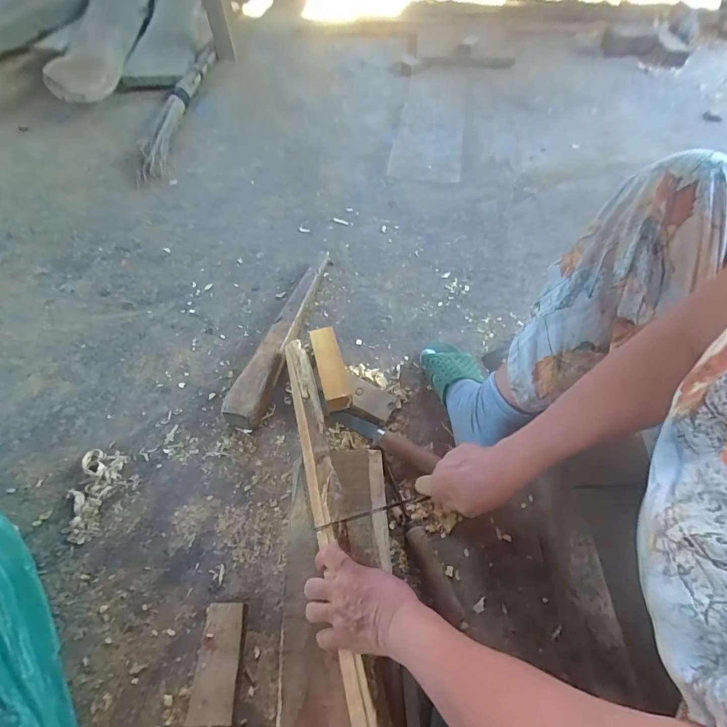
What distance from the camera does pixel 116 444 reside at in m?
0.65

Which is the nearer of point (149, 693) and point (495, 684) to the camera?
point (495, 684)

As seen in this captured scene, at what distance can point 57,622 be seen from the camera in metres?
0.51

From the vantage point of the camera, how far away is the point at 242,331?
78.3 cm

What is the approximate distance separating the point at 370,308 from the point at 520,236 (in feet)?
1.42

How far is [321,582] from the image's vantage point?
0.44 metres

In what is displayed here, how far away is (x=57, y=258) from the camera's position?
94.2 centimetres

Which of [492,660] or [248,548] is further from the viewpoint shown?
[248,548]

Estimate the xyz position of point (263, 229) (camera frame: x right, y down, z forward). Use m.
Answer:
(-0.245, -0.329, 0.985)

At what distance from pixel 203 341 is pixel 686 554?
752 millimetres

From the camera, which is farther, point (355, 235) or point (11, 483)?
point (355, 235)

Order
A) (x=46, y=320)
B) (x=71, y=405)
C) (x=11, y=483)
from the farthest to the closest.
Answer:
(x=46, y=320)
(x=71, y=405)
(x=11, y=483)

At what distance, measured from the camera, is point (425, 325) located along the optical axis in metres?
0.79

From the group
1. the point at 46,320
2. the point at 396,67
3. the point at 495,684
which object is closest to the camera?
the point at 495,684

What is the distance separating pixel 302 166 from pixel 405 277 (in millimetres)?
562

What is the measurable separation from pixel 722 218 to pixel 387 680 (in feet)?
1.80

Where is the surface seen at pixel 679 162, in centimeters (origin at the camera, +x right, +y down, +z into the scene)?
(30.8, -19.6, 39.3)

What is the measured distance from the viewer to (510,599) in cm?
51.4

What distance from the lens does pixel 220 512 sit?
22.92 inches

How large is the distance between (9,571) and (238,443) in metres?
0.30

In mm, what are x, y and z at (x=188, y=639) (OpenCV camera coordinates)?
(-215, 338, 494)

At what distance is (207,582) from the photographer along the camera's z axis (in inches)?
20.88

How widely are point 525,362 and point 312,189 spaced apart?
2.804 ft
